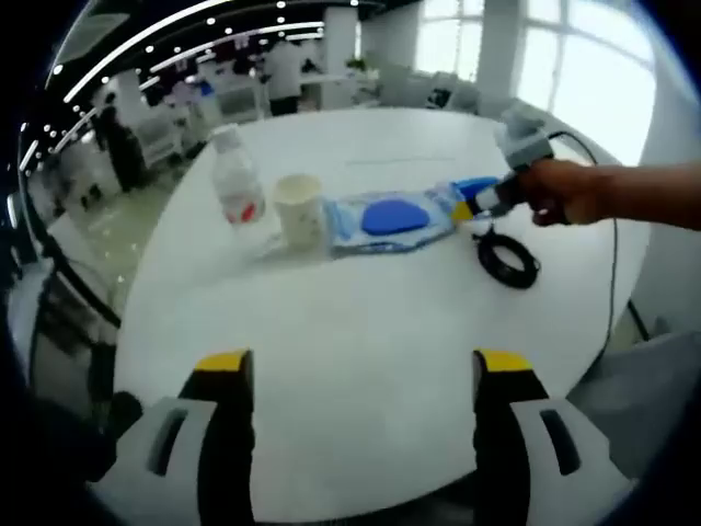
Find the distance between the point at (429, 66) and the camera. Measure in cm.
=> Approximately 266.4 centimetres
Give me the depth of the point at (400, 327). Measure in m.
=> Approximately 0.242 metres
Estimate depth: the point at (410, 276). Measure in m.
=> Approximately 0.288 metres
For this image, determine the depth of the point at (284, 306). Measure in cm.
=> Approximately 25.4 centimetres
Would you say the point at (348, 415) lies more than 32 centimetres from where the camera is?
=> No
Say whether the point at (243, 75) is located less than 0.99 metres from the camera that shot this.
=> No
